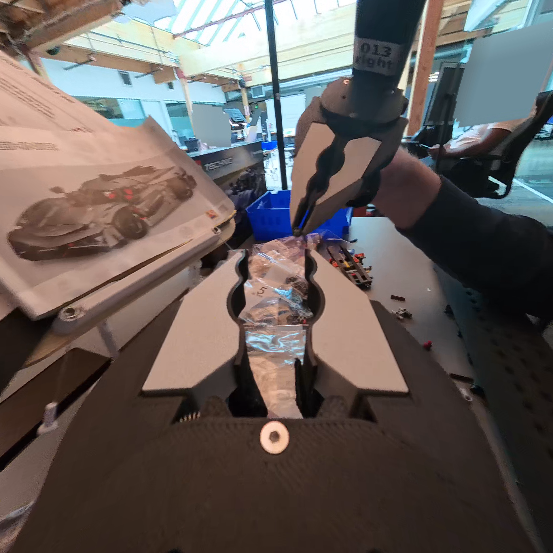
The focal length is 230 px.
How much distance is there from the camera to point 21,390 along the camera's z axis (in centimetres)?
35.4

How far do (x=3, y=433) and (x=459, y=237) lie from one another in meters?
0.647

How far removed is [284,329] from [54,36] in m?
6.642

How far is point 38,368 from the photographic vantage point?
389 mm

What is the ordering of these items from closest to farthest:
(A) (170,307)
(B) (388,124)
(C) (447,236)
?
(A) (170,307), (B) (388,124), (C) (447,236)

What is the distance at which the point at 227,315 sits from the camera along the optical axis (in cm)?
8.6

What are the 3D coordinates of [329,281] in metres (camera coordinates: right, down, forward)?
(0.024, 0.002, 0.104)

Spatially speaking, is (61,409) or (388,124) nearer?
(388,124)

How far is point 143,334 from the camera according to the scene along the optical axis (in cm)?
7.8

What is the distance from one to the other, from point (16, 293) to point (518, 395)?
0.481m

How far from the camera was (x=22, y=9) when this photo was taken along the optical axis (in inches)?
147.75

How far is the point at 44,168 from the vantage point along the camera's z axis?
24.1 cm

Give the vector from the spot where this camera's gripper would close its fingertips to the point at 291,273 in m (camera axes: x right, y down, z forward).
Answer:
(0.031, 0.009, 0.325)

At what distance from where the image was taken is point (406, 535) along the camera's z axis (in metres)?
0.038

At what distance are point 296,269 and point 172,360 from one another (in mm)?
434

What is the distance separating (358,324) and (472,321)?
36.6 centimetres

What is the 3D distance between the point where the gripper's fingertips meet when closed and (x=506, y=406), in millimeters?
296

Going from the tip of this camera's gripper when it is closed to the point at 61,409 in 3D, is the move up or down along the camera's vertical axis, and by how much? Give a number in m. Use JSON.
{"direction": "down", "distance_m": 0.203}

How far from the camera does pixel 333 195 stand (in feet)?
0.594

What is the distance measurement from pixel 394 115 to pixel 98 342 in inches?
21.57

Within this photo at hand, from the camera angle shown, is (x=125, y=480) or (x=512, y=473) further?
(x=512, y=473)

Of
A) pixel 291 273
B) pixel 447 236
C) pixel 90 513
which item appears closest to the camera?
pixel 90 513

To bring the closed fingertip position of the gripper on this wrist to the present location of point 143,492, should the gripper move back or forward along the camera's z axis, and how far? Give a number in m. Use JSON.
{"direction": "back", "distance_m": 0.110}

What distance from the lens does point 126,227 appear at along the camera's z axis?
26.4cm

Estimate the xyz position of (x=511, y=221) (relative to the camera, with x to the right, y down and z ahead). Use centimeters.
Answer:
(29.9, -7.0, 29.5)

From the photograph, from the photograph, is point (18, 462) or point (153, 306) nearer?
point (18, 462)

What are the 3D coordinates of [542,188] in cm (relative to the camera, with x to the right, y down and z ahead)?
(317.9, -105.6, 277.6)
